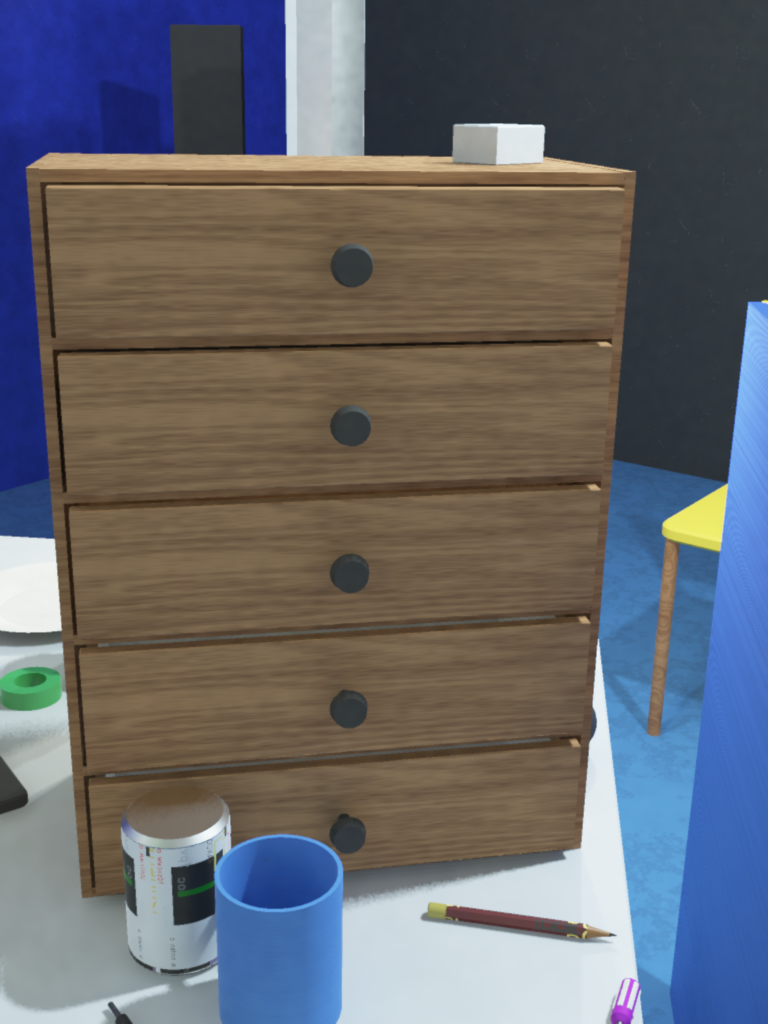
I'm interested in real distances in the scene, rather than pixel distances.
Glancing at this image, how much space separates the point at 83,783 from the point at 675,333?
358.8 cm

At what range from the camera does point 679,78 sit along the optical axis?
392.9cm

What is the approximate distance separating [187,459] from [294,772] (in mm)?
255

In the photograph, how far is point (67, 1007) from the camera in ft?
2.640

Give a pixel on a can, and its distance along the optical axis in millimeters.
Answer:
(173, 877), 805 millimeters

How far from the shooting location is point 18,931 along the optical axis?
34.52 inches

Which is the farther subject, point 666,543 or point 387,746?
point 666,543

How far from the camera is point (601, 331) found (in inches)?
33.28

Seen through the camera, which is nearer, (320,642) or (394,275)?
(394,275)

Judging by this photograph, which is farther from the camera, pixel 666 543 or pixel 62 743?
pixel 666 543

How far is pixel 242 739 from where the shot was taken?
0.883 meters

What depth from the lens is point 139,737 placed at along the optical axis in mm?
867

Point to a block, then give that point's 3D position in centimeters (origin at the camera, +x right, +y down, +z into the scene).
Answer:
[498, 144], at (8.2, -26.3, 86.3)

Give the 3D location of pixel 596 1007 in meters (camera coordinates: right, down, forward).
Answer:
(0.143, 0.334, 0.813)

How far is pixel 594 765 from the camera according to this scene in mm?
1109

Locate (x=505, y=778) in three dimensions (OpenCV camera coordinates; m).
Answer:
(0.094, 0.207, 0.936)

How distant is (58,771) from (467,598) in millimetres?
442

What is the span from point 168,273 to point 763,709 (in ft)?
2.608

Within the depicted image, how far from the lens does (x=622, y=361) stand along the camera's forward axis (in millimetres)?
4305
